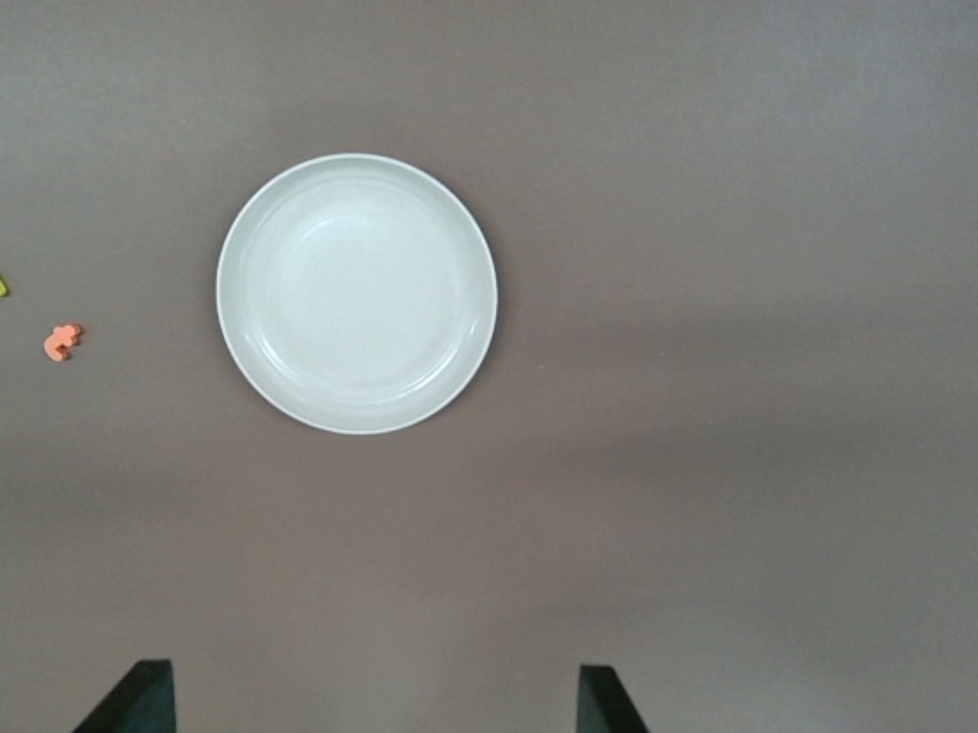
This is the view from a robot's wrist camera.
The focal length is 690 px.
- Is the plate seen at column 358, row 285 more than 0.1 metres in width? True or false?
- true
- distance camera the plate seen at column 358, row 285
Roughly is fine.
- 20 inches
